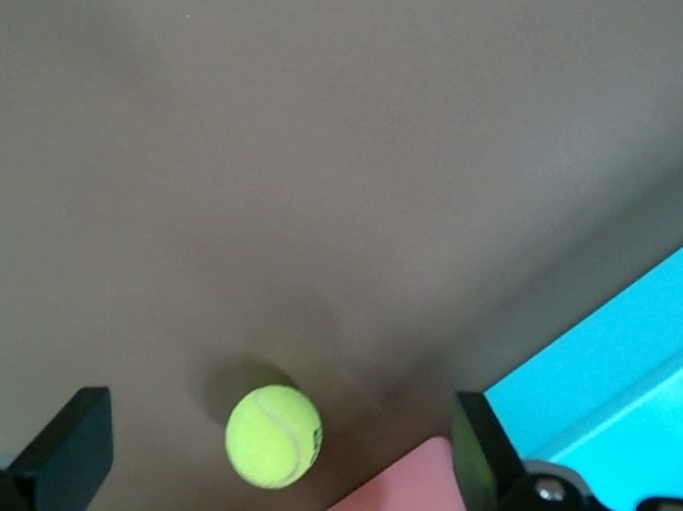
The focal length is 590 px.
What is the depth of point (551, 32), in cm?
35.8
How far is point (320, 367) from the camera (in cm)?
42.3
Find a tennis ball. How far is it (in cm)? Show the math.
Position in the image: (273, 430)
Opposite edges: (237, 472), (308, 401)
Size in the image = √((308 - 237)² + (472 - 401)²) = 100 px
Real size ≈ 6.4 cm
Depth = focal length · real size / size in the image = 590 · 6.4 / 100 = 37.8 cm
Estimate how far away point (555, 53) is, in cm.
36.2
